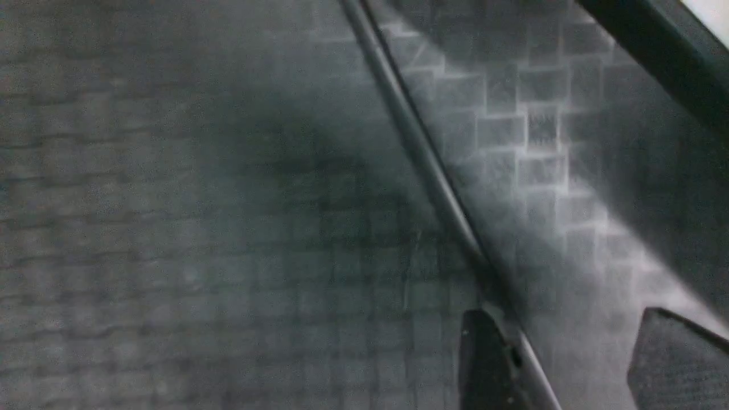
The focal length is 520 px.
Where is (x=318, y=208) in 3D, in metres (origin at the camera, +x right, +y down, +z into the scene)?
(-0.016, -0.002, 0.143)

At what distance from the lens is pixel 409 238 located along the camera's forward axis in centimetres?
14.4

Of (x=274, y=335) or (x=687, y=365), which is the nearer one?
(x=687, y=365)

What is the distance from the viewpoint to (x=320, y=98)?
0.452 feet

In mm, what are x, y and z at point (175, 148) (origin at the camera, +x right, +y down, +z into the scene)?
(-54, -18, 141)

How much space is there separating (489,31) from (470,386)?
0.294 feet

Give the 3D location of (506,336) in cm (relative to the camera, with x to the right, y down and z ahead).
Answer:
(3.8, 3.5, 14.9)

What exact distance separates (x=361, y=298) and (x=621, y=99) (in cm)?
8.8

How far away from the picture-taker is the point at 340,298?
148 millimetres

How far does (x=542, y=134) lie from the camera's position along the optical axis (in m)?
0.14

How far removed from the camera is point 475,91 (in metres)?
0.14

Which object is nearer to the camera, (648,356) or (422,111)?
(648,356)

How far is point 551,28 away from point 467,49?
2.1 cm

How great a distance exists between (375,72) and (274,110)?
2.9 cm

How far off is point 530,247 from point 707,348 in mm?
56

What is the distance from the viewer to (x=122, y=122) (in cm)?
13.9

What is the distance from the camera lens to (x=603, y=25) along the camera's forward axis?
13.1 centimetres

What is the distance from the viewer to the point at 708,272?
0.476 feet

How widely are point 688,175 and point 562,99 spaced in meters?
0.04

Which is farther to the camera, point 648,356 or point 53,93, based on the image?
point 53,93

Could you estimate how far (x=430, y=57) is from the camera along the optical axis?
13.4cm
